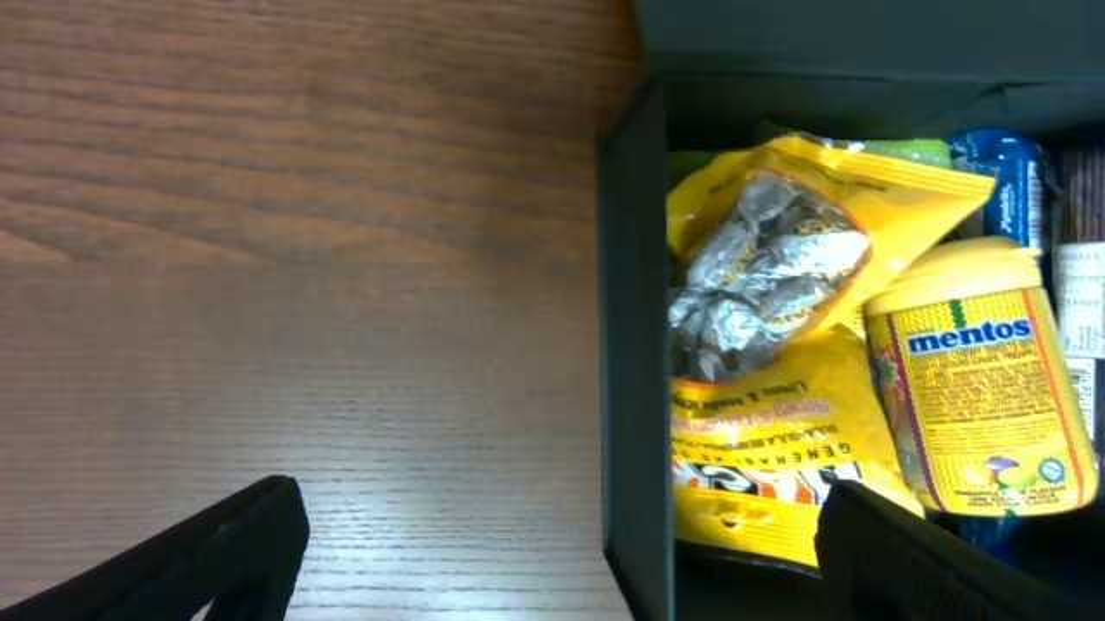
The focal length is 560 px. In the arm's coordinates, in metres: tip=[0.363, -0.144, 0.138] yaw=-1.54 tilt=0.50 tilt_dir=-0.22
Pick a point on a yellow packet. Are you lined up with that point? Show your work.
Yellow packet: at (781, 432)
Spot straight below the gripper: (507, 397)
Error right in the image ≈ 0.083 m
Error up in the image ≈ -0.003 m
Image right, in the arm's axes = (cos(yaw), sin(yaw)) = (cos(-1.54), sin(-1.54)) = (0.031, -1.000)
Image up, in the arm's axes = (-sin(yaw), cos(yaw)) = (1.000, 0.031)
Move = error right × image right + error up × image up = 0.083 × (0.031, -1.000) + (-0.003) × (1.000, 0.031) = (0.000, -0.083) m
Target = tip + move = (0.363, -0.144) + (0.000, -0.083) = (0.363, -0.227) m
Distance to move = √(0.000² + (-0.083)²) = 0.083 m
Lined up (within 0.02 m)? 0.083 ≥ 0.02, so no
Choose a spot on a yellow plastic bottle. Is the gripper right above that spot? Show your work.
Yellow plastic bottle: at (979, 402)
Spot straight below the gripper: (507, 397)
Error right in the image ≈ 0.151 m
Error up in the image ≈ 0.007 m
Image right, in the arm's axes = (cos(yaw), sin(yaw)) = (cos(-1.54), sin(-1.54)) = (0.031, -1.000)
Image up, in the arm's axes = (-sin(yaw), cos(yaw)) = (1.000, 0.031)
Move = error right × image right + error up × image up = 0.151 × (0.031, -1.000) + 0.007 × (1.000, 0.031) = (0.012, -0.151) m
Target = tip + move = (0.363, -0.144) + (0.012, -0.151) = (0.375, -0.295) m
Distance to move = √(0.012² + (-0.151)²) = 0.151 m
Lined up (within 0.02 m)? 0.151 ≥ 0.02, so no
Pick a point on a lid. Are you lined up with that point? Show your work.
Lid: at (979, 266)
Spot straight below the gripper: (507, 397)
Error right in the image ≈ 0.155 m
Error up in the image ≈ 0.052 m
Image right, in the arm's axes = (cos(yaw), sin(yaw)) = (cos(-1.54), sin(-1.54)) = (0.031, -1.000)
Image up, in the arm's axes = (-sin(yaw), cos(yaw)) = (1.000, 0.031)
Move = error right × image right + error up × image up = 0.155 × (0.031, -1.000) + 0.052 × (1.000, 0.031) = (0.057, -0.153) m
Target = tip + move = (0.363, -0.144) + (0.057, -0.153) = (0.420, -0.297) m
Distance to move = √(0.057² + (-0.153)²) = 0.163 m
Lined up (within 0.02 m)? 0.163 ≥ 0.02, so no
